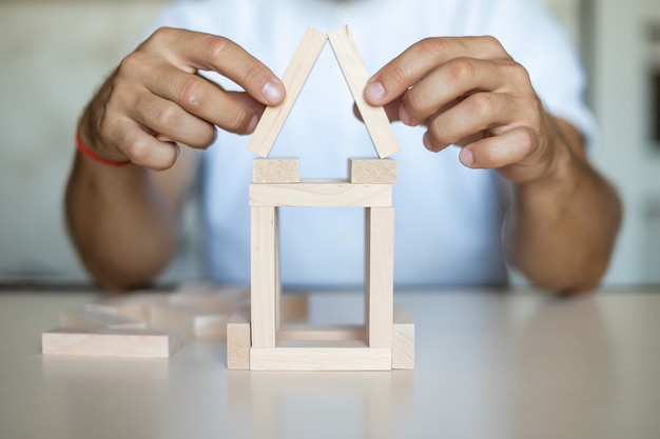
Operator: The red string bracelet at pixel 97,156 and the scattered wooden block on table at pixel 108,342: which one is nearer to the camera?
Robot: The scattered wooden block on table.
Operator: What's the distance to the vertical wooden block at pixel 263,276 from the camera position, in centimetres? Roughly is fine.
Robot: 58 centimetres.
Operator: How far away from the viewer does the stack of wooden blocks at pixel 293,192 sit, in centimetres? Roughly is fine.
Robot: 58 centimetres.
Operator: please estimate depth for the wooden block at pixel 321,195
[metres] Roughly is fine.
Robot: 0.58 metres.
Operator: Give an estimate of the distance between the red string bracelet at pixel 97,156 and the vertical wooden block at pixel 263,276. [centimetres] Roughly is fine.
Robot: 18 centimetres.
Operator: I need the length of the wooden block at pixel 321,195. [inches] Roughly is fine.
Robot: 3 inches.
